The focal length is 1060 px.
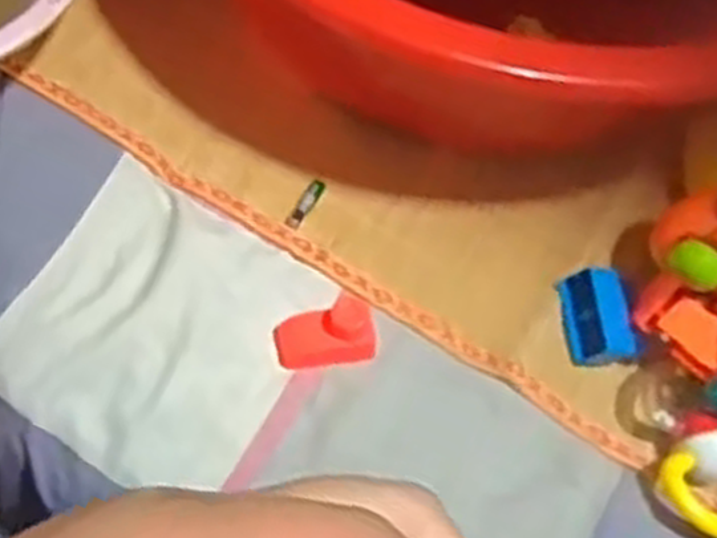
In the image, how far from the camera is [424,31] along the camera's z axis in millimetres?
692

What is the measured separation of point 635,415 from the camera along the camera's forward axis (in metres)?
0.725

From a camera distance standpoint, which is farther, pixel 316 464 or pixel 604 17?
pixel 604 17

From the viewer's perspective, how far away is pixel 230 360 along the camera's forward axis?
0.681 meters

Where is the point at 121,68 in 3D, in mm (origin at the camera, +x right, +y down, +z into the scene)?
(-173, -148, 760)

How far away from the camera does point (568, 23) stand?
881 millimetres

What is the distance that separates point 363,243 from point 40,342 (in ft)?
0.756

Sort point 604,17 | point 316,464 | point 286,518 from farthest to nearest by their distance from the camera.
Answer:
1. point 604,17
2. point 316,464
3. point 286,518

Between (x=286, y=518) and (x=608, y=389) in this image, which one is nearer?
(x=286, y=518)

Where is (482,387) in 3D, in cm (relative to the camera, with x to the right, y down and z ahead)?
(7.4, 7.4, 69.4)

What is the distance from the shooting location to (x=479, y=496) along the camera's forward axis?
2.184 feet

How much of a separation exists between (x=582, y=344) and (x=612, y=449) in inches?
2.65

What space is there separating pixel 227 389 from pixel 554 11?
416 millimetres

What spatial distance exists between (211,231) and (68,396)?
0.478 ft

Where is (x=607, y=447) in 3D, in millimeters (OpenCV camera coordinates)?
(149, 110, 698)

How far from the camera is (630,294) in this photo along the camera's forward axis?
30.02 inches

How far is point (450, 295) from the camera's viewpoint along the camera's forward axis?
2.417ft

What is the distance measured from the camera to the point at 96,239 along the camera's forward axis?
693mm

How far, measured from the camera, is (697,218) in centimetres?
71.2

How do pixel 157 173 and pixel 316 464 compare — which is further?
pixel 157 173

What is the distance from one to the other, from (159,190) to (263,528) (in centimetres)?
54.1

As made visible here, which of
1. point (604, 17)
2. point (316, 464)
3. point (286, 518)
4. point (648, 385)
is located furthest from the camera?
point (604, 17)
